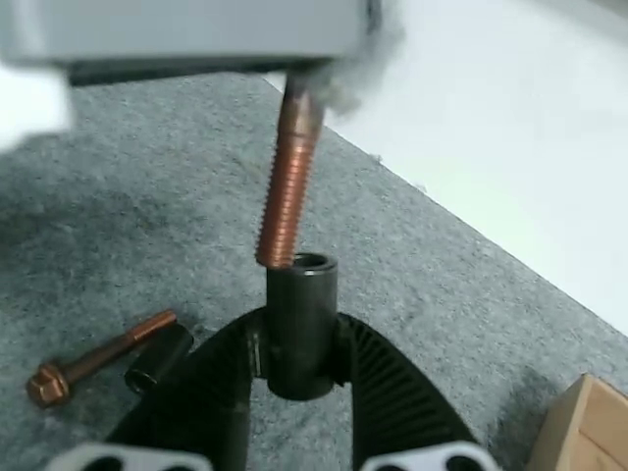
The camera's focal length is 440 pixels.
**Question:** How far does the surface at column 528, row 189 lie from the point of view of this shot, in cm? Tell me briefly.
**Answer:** Somewhere near 42.3 centimeters.

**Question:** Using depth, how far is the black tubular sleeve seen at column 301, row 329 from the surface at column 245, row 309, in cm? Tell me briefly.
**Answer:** 15.7 centimeters

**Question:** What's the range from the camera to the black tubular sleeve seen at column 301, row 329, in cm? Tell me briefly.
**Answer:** Approximately 11.5 centimeters.

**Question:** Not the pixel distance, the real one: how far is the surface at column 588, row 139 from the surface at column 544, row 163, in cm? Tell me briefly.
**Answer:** Approximately 3.9 centimeters.

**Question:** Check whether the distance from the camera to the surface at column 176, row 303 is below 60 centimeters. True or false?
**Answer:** true

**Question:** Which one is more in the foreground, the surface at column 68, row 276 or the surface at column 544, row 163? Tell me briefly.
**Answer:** the surface at column 68, row 276

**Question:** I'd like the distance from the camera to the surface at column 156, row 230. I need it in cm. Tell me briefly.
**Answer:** About 28.9 centimeters from the camera.

